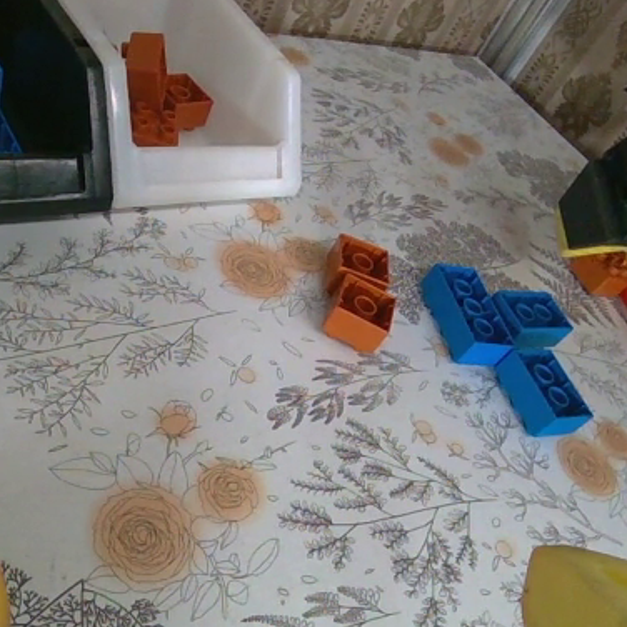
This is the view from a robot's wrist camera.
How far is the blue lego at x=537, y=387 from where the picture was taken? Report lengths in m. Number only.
0.358
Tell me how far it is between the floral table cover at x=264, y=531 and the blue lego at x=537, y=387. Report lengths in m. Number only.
0.185
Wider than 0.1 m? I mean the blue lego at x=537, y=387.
No.
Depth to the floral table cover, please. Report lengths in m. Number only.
0.269
